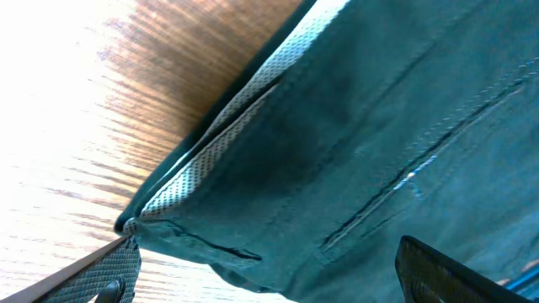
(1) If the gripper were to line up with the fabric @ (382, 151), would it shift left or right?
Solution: right
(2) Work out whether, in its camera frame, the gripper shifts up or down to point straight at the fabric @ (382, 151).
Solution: up
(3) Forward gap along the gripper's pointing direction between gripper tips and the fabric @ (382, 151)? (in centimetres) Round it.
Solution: about 5 cm
